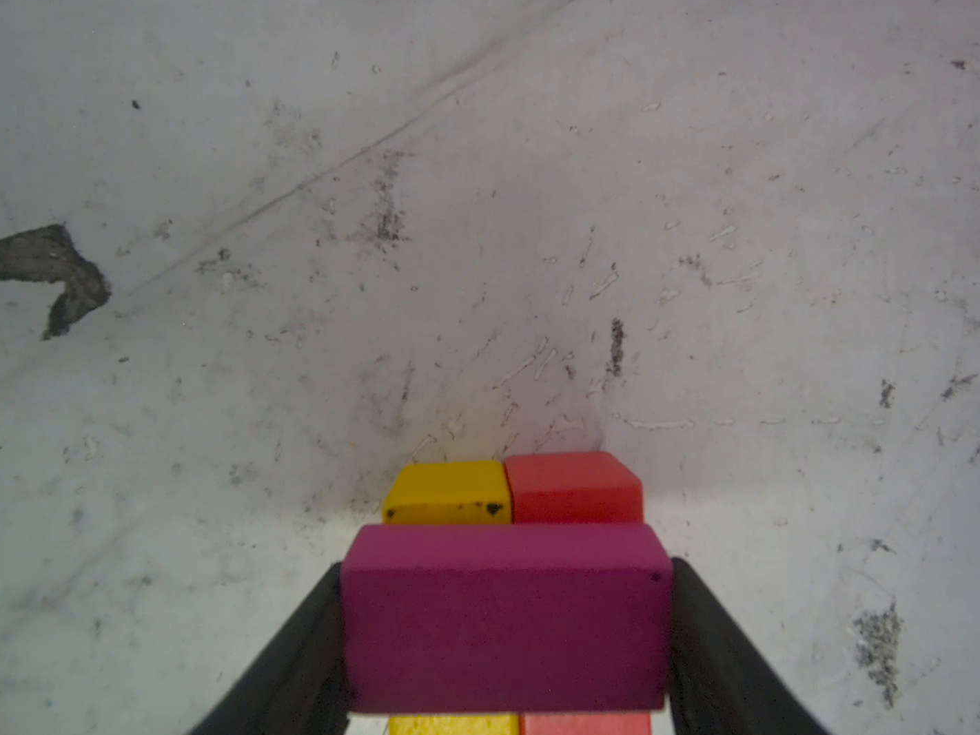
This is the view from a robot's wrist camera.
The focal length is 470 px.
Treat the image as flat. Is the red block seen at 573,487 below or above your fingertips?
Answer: above
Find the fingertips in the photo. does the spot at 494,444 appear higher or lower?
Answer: higher
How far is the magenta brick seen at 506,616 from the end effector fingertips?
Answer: 1.0 cm
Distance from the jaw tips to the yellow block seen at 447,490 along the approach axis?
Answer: 2.0 cm
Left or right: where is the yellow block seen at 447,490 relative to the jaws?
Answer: left
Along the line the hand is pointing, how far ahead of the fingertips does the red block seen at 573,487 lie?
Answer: 1.7 cm
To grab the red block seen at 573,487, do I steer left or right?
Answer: right
